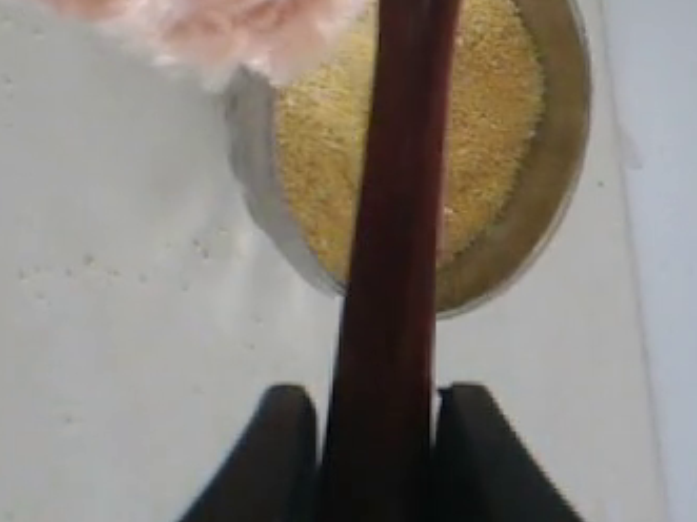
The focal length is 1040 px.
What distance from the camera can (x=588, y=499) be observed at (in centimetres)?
51.5

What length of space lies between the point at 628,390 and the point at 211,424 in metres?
0.24

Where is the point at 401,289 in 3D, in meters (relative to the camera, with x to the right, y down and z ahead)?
(0.005, 0.003, 0.104)

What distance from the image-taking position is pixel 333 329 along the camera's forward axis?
40.2 cm

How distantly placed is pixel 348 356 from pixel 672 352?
433 mm

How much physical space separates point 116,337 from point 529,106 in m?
0.17

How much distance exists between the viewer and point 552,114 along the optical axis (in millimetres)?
374

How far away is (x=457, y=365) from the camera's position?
0.45 m

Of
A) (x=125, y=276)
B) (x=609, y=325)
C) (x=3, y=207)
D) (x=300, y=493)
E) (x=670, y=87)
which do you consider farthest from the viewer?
(x=609, y=325)

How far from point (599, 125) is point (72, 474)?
0.899 feet

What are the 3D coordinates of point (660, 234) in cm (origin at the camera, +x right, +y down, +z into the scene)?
(14.6, -1.2, 48.4)

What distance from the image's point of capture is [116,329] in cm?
34.9

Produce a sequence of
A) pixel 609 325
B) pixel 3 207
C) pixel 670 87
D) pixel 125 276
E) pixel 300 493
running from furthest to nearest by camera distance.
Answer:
pixel 609 325 → pixel 670 87 → pixel 125 276 → pixel 3 207 → pixel 300 493

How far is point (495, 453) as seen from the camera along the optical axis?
0.10 meters

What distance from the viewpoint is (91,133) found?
331mm

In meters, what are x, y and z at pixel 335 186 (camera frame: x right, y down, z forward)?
(-0.004, -0.024, 0.338)

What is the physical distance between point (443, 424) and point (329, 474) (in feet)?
0.04

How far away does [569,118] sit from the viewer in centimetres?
37.1

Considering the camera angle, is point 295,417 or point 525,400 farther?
point 525,400

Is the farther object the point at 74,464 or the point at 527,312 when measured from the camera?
the point at 527,312

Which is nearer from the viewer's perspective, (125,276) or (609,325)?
(125,276)

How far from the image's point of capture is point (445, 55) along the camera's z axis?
104 mm
